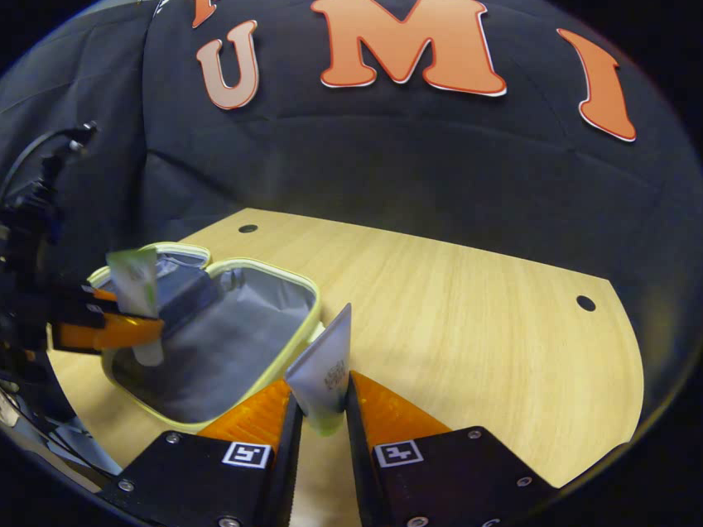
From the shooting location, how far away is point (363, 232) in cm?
64.4

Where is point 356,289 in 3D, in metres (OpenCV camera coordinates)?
(0.009, 0.052, 0.459)

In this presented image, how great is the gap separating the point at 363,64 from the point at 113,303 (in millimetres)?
573

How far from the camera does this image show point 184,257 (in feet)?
1.49

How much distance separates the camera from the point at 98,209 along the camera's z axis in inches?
22.87

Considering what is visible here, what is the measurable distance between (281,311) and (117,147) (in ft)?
2.96

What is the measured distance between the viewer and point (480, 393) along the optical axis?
0.885 ft

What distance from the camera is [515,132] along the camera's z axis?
35.6 centimetres

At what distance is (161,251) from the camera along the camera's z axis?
45.5cm

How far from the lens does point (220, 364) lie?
30.0 cm

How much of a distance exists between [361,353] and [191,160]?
85.9cm

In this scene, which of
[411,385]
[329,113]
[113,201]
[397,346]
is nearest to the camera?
[411,385]

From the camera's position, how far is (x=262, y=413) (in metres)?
0.09

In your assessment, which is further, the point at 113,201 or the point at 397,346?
the point at 113,201

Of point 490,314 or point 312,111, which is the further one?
point 312,111

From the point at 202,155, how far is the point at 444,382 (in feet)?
3.00

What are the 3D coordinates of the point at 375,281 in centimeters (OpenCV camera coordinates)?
(4.4, 3.7, 47.8)
